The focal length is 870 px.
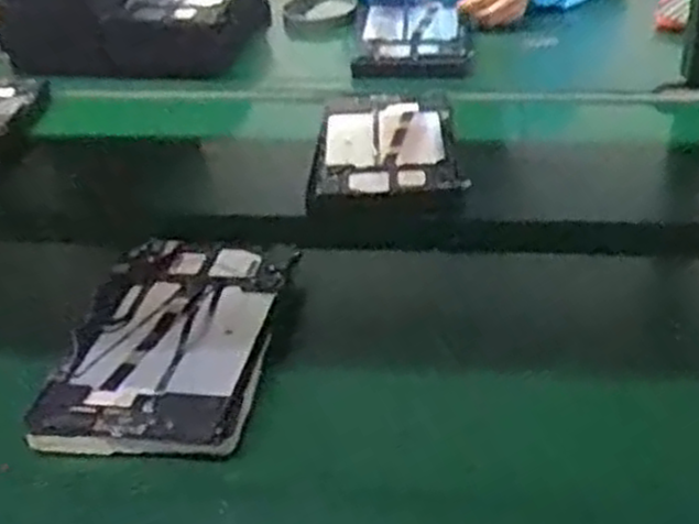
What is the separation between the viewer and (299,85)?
1183 millimetres

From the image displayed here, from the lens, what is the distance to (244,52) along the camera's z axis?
4.149 ft

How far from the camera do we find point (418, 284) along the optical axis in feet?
2.62

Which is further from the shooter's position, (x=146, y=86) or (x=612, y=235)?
(x=146, y=86)

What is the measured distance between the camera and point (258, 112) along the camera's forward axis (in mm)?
1162

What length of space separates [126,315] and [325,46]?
63.7 cm

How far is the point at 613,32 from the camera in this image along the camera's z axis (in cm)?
126.5

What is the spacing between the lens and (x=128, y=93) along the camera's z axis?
3.857 ft

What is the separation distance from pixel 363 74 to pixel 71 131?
14.89 inches

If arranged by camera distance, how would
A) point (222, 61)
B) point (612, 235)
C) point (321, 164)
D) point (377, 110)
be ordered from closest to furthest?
point (612, 235)
point (321, 164)
point (377, 110)
point (222, 61)

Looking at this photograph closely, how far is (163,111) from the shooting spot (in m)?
1.16

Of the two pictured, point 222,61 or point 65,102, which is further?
point 222,61

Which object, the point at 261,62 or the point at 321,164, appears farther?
the point at 261,62

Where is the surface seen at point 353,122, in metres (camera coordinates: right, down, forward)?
(0.005, -0.165, 1.035)

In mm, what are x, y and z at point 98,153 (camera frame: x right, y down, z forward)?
(-301, -130, 1062)

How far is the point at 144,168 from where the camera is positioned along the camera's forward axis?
104.1 centimetres

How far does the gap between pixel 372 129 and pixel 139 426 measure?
51.6cm

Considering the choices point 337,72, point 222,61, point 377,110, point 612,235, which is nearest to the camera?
point 612,235

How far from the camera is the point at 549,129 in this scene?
1089 mm

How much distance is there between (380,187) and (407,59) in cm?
29.5

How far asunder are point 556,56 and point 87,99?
66.8 cm

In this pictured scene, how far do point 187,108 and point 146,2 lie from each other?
189 millimetres

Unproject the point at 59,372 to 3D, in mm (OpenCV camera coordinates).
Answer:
(-223, 85, 684)
